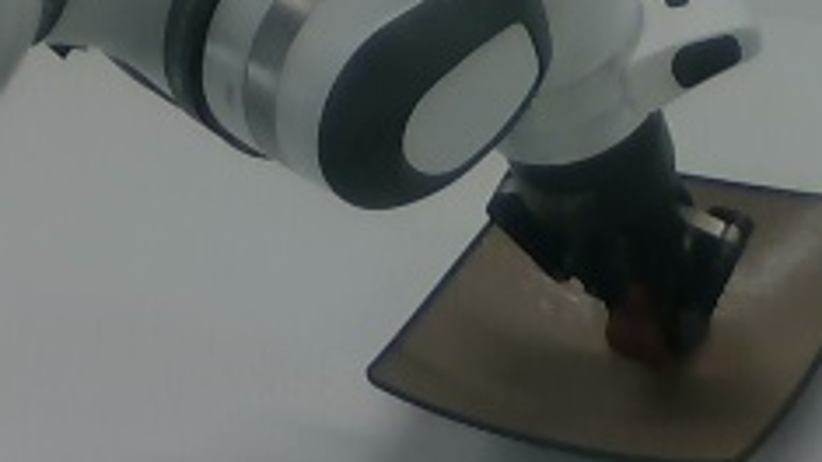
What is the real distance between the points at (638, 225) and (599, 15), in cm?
14.3
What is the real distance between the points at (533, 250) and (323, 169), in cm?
25.5
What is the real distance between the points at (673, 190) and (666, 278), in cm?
5.9
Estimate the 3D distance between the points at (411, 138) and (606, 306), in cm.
28.1
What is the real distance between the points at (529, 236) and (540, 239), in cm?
0.7
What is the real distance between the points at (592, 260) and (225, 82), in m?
0.258
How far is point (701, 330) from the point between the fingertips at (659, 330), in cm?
2.8
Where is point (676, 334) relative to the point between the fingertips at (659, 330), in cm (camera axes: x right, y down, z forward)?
0.6, -0.2, -2.9
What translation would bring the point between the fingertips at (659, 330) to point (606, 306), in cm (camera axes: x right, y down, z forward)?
-2.8, -1.4, -1.8
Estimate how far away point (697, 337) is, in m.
1.046
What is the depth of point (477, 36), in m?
0.805
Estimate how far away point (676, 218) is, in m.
0.972
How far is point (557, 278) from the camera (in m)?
1.050
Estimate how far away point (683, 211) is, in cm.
98.0
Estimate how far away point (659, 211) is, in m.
0.969
